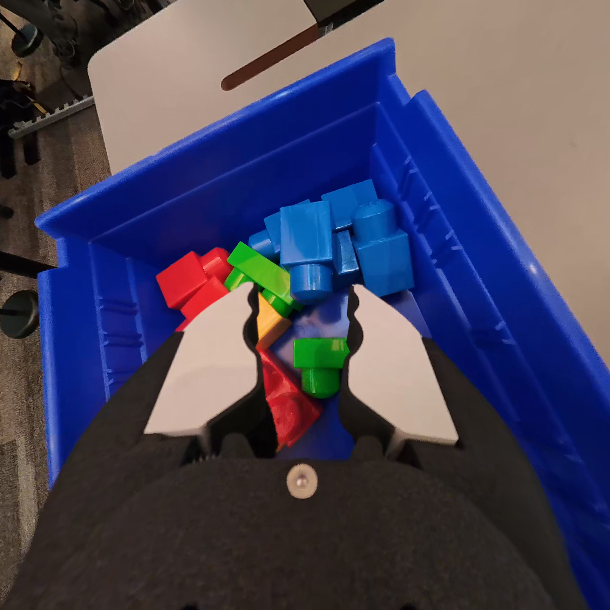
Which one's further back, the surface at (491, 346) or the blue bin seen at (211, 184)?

the blue bin seen at (211, 184)

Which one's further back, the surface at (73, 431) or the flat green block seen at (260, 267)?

the flat green block seen at (260, 267)

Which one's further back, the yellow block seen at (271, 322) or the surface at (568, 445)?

the yellow block seen at (271, 322)

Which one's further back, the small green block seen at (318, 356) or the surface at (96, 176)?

the surface at (96, 176)

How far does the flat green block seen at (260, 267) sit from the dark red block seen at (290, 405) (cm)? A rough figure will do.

about 10 centimeters

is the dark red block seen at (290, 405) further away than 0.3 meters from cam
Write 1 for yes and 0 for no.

0

